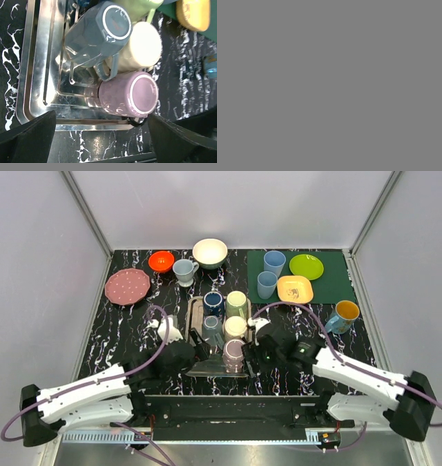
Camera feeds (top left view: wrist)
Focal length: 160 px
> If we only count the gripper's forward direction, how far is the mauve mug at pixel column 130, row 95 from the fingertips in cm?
8.8cm.
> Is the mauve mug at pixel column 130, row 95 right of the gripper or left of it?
Right.
